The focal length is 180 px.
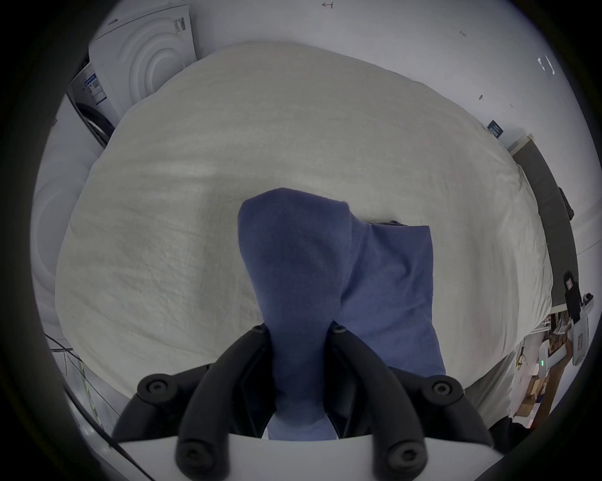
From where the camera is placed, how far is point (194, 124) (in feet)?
0.726

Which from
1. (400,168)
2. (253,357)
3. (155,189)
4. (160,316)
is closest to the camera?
(253,357)

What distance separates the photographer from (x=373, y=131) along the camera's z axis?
0.265 meters

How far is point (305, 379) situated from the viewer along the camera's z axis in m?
0.076

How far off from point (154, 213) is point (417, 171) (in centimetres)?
41.2

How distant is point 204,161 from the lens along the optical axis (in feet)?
0.668

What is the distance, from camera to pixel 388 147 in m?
0.259

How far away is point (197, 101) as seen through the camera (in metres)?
0.244

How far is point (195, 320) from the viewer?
0.509ft

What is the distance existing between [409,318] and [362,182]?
190 millimetres

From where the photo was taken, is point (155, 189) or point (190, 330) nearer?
point (190, 330)

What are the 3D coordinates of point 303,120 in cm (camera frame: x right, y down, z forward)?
(0.4, -19.8, 24.9)

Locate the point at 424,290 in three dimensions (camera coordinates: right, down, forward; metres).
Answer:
(0.161, 0.065, 0.192)

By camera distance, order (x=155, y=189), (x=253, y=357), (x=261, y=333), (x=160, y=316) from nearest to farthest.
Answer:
(x=253, y=357), (x=261, y=333), (x=160, y=316), (x=155, y=189)

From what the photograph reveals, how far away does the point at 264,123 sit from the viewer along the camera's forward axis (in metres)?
0.236

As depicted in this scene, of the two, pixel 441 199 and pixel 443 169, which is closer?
pixel 441 199

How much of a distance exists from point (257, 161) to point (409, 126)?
35.1 cm

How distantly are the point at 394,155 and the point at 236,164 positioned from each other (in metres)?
0.252

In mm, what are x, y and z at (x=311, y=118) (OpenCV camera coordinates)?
(16, -206, 253)

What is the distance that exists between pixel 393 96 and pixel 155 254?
64.1cm

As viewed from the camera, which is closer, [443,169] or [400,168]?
[400,168]

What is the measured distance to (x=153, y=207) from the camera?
0.178m

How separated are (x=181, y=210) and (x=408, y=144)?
0.398 m
